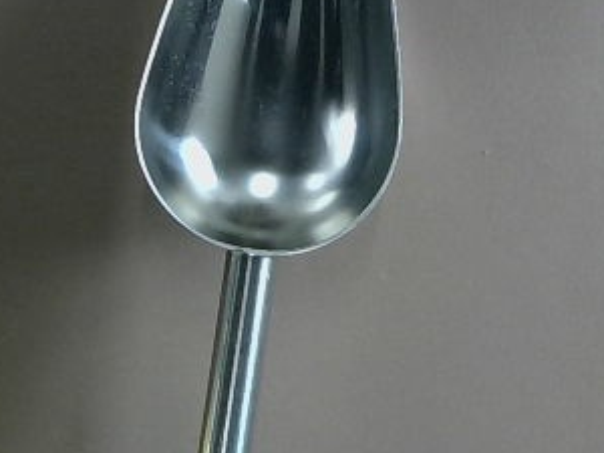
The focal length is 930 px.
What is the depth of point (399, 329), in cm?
38.8
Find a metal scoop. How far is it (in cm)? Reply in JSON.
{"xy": [268, 101], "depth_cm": 35.3}
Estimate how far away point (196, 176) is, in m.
0.346
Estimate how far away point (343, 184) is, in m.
0.347
